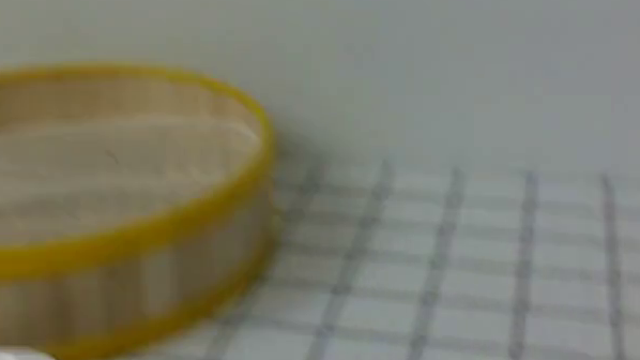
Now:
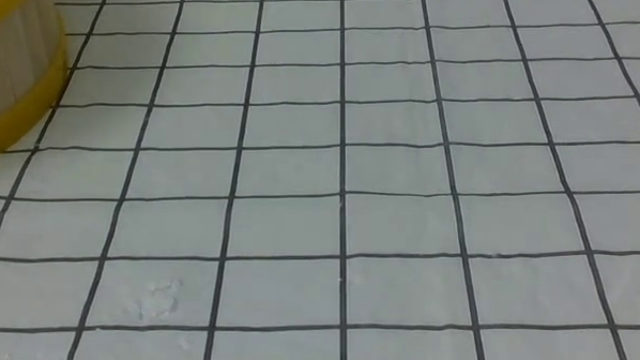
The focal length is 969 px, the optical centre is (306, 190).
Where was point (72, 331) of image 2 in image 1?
out of view
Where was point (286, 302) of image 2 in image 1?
out of view
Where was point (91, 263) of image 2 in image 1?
out of view
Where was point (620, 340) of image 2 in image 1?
out of view
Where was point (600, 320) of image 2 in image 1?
out of view
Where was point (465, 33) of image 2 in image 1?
out of view
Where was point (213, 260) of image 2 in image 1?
out of view
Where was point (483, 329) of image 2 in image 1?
out of view
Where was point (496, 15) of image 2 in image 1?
out of view
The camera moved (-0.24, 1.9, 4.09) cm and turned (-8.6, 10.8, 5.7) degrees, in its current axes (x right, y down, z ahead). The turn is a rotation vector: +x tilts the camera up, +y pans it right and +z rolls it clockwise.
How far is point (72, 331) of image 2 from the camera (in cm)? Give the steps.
Match in image 1: out of view, so can't triangulate
Estimated depth: about 33.8 cm
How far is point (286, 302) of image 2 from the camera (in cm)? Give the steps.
Match in image 1: out of view, so can't triangulate
Estimated depth: about 34.5 cm
